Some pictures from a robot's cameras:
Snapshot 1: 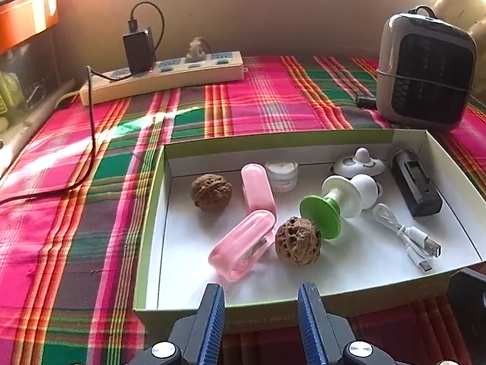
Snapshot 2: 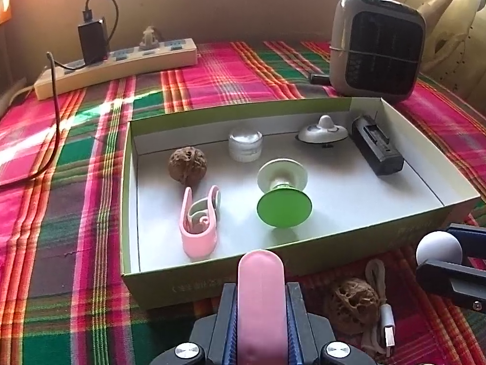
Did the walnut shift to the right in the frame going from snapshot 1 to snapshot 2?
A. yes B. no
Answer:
B.
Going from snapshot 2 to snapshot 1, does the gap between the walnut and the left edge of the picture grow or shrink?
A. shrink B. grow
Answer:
B.
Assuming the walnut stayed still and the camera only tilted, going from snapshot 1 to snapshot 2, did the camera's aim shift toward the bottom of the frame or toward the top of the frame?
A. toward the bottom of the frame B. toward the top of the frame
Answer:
A.
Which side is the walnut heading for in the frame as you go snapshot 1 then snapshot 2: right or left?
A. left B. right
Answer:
A.
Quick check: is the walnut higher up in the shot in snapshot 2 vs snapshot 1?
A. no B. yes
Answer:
B.
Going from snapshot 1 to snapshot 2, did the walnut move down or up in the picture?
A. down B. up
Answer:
B.
